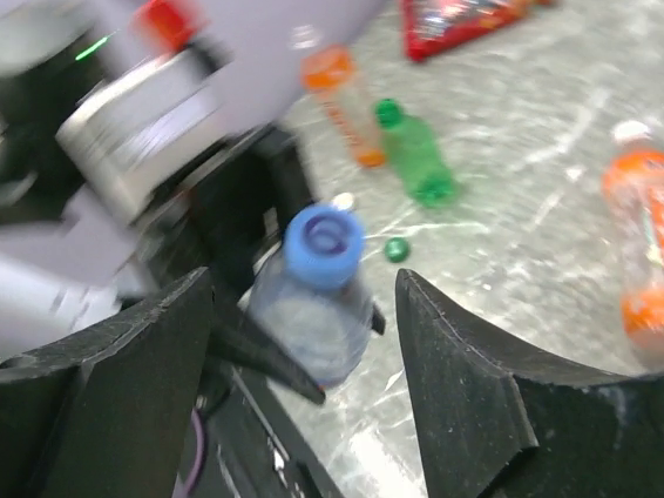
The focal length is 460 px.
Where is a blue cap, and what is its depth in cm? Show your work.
Location: (324, 243)
Edges: (310, 284), (336, 209)
Size in the image = √((336 − 310)² + (284 − 209)²) = 79 px
Physical size ≈ 3.2 cm
Distance = focal length × physical size ÷ size in the image = 460 × 3.2 ÷ 79 = 18.6 cm
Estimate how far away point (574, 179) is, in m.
0.502
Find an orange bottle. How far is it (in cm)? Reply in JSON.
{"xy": [644, 181], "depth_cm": 40.1}
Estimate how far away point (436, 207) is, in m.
0.576
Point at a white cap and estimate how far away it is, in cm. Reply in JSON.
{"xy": [631, 130], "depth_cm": 44.9}
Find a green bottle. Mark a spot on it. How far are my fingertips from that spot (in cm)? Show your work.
Where the fingertips would meet: pixel (301, 280), depth ≈ 14.9 cm
Green bottle: pixel (410, 146), depth ≈ 49.7 cm
Ahead = object depth − fingertip depth = 49.7 − 14.9 = 34.8 cm
Right of the fingertips ≈ 10.4 cm
Down from the fingertips ≈ -10.1 cm
Straight-line distance = √(ahead² + right² + down²) = √(34.8² + 10.4² + (-10.1)²) = 37.7 cm
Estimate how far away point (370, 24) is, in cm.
87.1
